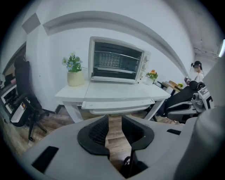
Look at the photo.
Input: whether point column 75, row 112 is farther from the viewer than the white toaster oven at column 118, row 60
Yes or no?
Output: no
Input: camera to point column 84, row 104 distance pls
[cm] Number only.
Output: 17
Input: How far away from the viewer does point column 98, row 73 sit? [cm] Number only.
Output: 34
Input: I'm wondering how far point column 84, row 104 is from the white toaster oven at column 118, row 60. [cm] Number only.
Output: 52
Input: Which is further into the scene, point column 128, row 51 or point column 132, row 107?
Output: point column 128, row 51
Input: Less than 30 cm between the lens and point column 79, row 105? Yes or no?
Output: yes
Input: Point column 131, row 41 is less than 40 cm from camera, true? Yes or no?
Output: no
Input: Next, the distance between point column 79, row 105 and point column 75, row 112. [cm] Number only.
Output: 11
